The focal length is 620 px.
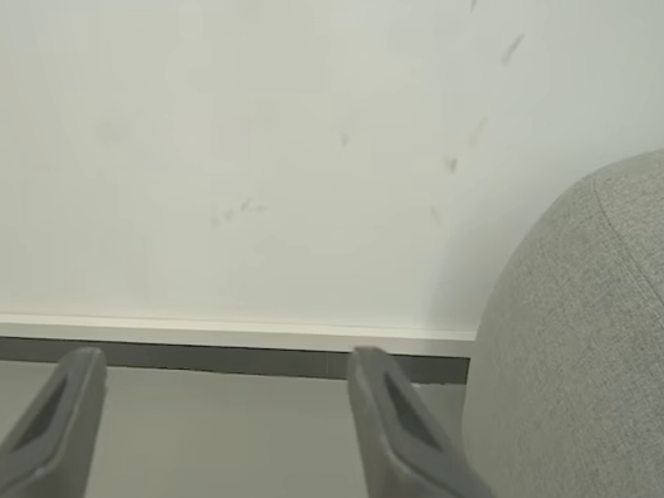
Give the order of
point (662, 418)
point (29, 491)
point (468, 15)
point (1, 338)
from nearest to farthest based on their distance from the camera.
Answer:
point (29, 491)
point (662, 418)
point (468, 15)
point (1, 338)

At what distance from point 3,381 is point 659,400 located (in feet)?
2.155

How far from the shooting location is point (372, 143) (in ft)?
1.749

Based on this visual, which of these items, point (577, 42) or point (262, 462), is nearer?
point (577, 42)

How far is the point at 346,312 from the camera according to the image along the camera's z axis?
61.7 centimetres

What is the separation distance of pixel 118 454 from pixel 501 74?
48.3 cm

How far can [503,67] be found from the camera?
1.644ft

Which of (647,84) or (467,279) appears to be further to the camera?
(467,279)

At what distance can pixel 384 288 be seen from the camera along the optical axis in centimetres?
60.2

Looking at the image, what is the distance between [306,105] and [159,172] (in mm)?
146

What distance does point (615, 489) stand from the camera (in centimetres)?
25.0

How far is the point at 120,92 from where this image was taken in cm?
51.7

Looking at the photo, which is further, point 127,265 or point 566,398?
point 127,265

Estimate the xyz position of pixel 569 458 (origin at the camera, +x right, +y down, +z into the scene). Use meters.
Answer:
(0.111, 0.098, 0.287)

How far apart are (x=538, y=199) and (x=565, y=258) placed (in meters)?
0.208

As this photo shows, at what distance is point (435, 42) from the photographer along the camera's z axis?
19.42 inches

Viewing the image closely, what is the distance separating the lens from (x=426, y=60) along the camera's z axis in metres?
0.500

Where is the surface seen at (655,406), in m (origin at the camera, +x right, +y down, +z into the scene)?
(0.130, 0.064, 0.253)

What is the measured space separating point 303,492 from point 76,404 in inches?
19.71

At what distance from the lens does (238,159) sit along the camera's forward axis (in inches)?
21.37

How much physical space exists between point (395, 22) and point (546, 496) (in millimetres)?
349

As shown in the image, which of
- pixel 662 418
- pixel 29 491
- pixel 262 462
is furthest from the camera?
pixel 262 462

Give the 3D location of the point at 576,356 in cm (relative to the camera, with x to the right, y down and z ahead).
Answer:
(11.9, 5.4, 31.0)
